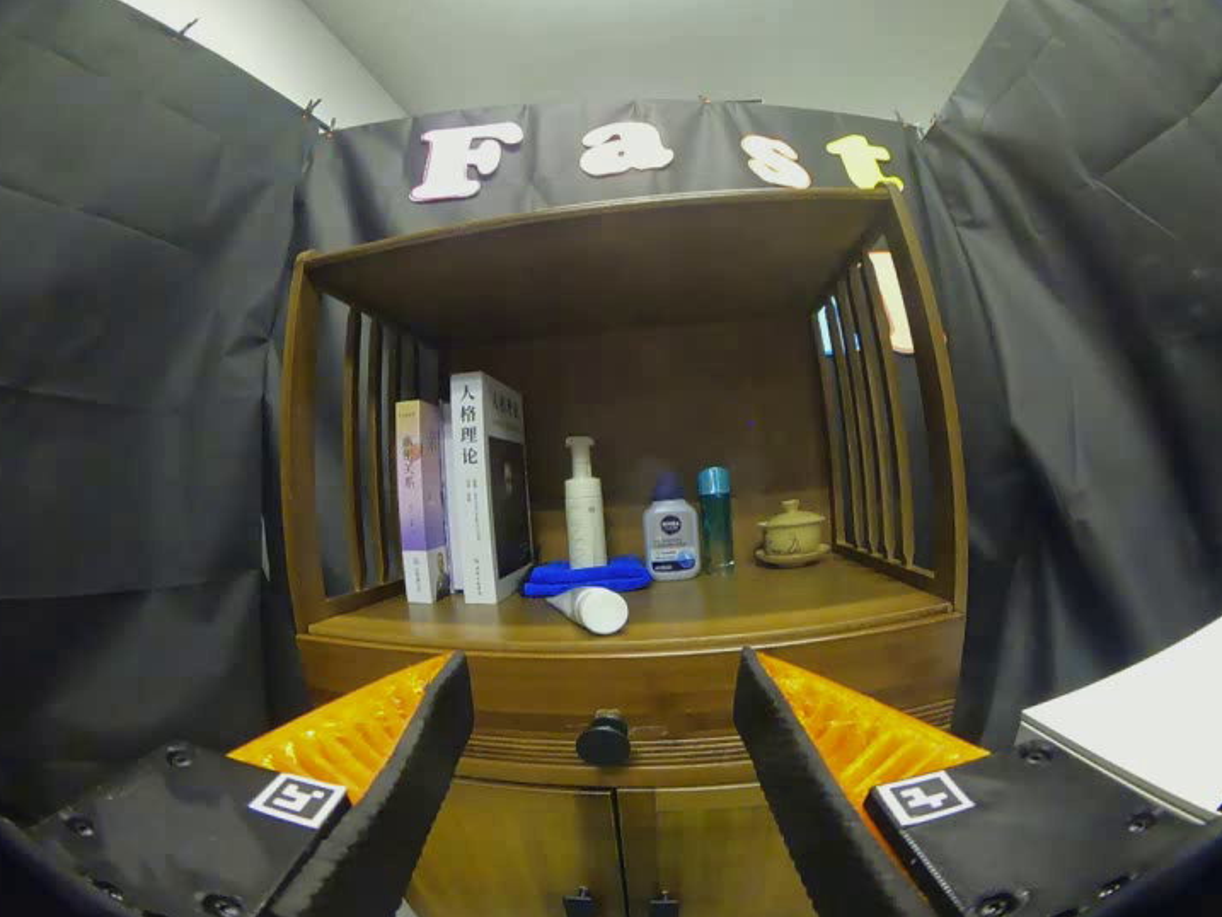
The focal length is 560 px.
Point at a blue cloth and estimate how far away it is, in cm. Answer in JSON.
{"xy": [553, 576], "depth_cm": 58.0}
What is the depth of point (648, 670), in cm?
36.2
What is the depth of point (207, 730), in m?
0.658
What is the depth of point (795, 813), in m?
0.080
